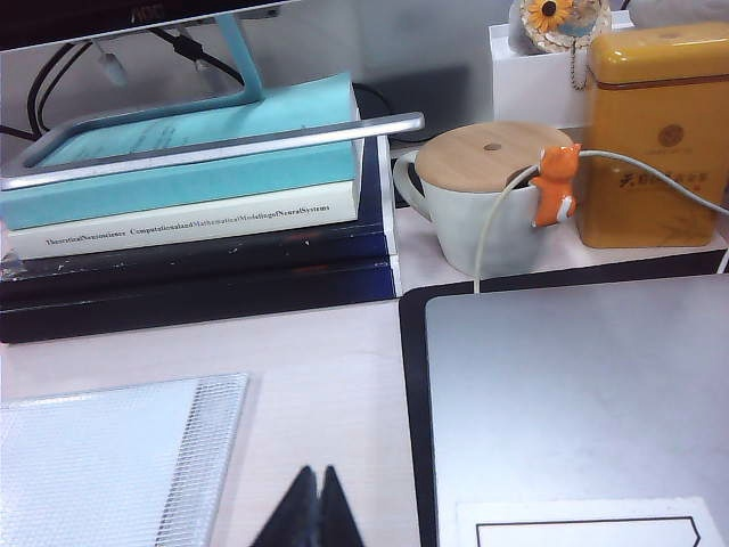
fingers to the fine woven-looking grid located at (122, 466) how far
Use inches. The gap is 8.8 inches.
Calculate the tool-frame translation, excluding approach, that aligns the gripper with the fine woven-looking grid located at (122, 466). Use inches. Shift 4.8 inches to the left and 5.8 inches down.
